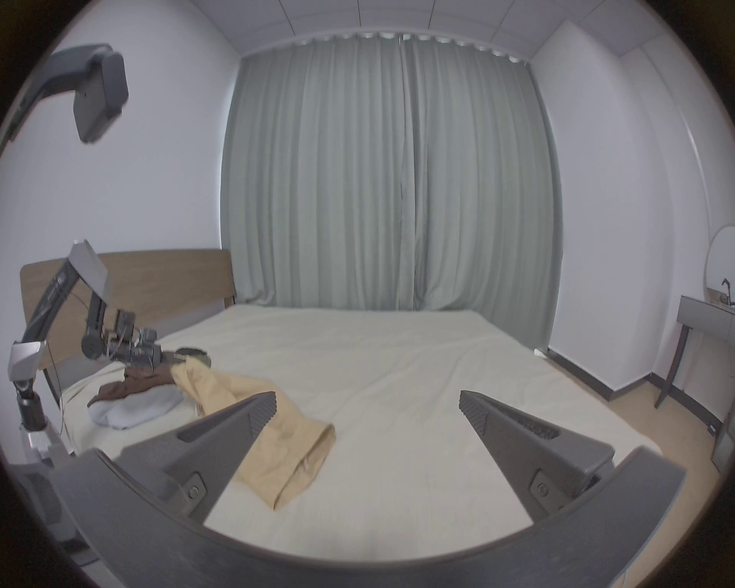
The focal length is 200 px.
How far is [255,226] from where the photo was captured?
1.40 metres

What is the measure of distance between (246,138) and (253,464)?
2032 mm

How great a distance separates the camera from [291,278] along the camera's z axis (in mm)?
1530

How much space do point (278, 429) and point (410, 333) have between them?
0.80m

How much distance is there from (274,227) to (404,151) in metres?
1.12

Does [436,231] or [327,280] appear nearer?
[436,231]

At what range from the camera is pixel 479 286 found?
1.39 m

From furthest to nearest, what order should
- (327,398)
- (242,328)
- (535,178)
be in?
(535,178) → (242,328) → (327,398)

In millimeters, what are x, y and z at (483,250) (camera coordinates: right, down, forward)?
(861, -325, 1319)

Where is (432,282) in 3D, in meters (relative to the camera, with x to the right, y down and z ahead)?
(0.483, -0.090, 1.415)

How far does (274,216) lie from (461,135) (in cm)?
155.4

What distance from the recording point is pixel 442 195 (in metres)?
1.26

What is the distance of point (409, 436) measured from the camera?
39.4cm

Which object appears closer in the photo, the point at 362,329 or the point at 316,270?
the point at 362,329

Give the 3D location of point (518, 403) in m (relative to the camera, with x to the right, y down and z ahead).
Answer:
(0.444, 0.319, 0.448)

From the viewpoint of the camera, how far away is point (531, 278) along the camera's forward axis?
1296mm

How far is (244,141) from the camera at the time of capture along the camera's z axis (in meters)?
1.22

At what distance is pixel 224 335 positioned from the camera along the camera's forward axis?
911 mm

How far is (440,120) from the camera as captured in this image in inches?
44.22

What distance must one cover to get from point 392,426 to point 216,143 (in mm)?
2204

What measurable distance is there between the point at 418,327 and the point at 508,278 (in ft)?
2.89

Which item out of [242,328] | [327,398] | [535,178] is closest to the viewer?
[327,398]
